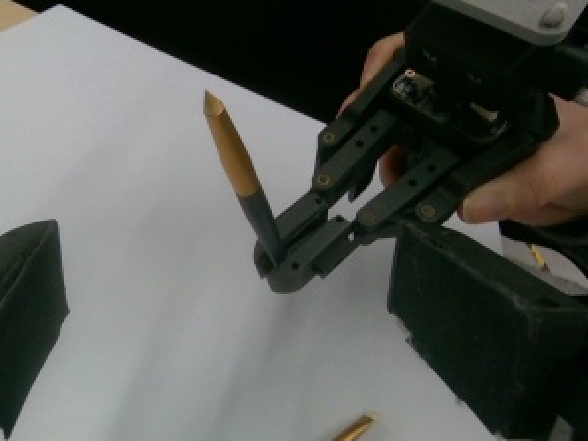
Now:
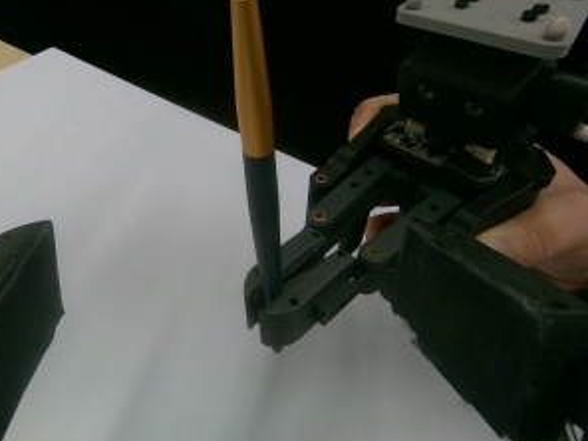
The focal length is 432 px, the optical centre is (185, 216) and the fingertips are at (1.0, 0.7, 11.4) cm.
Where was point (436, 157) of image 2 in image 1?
[440, 115]
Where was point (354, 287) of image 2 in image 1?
[352, 245]
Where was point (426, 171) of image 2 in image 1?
[430, 128]
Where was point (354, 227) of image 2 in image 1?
[361, 179]
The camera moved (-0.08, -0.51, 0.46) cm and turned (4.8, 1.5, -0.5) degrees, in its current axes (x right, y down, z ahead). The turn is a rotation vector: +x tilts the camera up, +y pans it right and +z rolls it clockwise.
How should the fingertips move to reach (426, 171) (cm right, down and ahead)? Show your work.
Match in image 1: (430, 128)
Lens distortion: small, but the shift is too small to rely on once the turn is undone
Depth ≈ 17.2 cm
Right of the camera = (x − centre x) × depth ÷ focal length = (426 − 185) × 17.2 ÷ 432 = 9.6 cm
Down from the camera = (y − centre y) × depth ÷ focal length = (171 − 216) × 17.2 ÷ 432 = -1.8 cm
From the fingertips = (right, down, depth) − fingertips = (9.6, -1.8, 17.2) − (1.0, 0.7, 11.4) = (8.6, -2.5, 5.8) cm
Between the fingers? no
